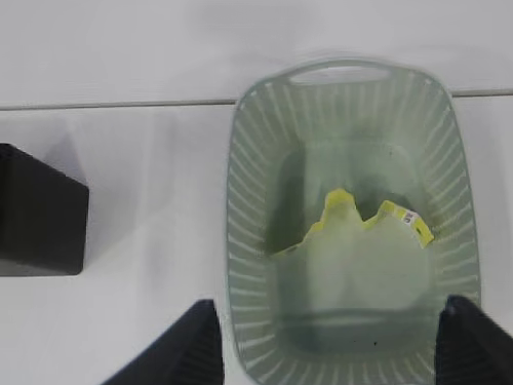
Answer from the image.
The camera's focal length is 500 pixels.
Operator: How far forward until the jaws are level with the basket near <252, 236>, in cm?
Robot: 21.8
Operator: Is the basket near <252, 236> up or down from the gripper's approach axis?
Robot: down
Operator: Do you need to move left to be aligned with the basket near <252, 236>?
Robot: yes
